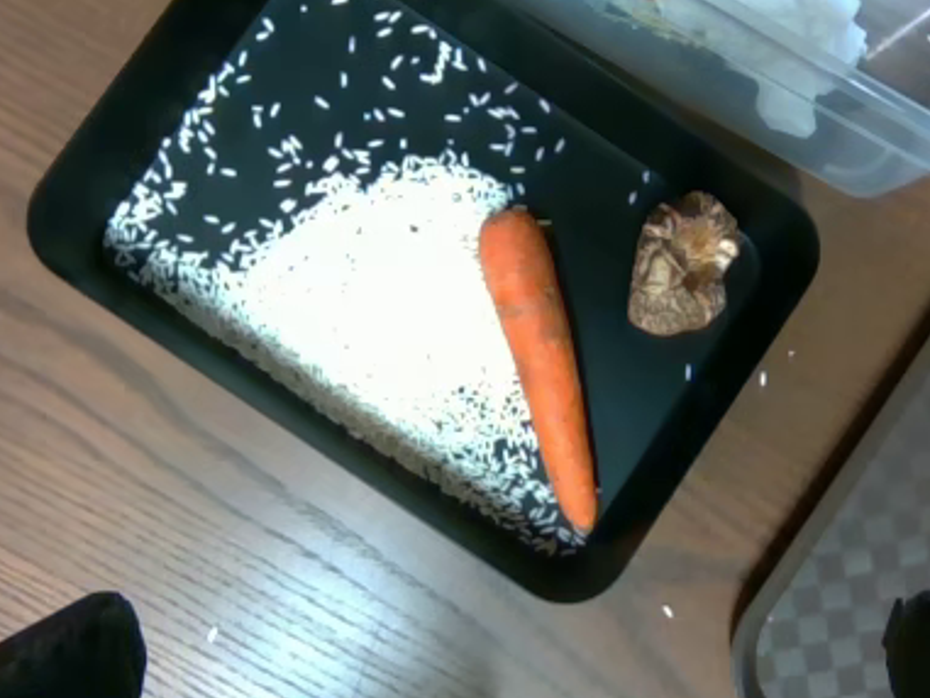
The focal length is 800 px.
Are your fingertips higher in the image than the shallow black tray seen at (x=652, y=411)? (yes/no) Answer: No.
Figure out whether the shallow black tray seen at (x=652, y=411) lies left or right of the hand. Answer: My answer: right.
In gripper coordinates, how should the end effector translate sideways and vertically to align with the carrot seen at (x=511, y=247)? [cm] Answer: The in-plane displacement from the gripper axis to the carrot seen at (x=511, y=247) amounts to 0.4 cm to the left and 3.2 cm down.
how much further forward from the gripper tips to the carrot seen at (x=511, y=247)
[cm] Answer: About 24.1 cm along the axis.
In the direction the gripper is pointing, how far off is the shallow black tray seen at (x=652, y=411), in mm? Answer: That'd be 229 mm.
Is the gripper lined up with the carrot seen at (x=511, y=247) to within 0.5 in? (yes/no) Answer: no
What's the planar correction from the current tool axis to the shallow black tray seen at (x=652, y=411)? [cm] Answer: Go 5.8 cm to the right and 10.2 cm down.
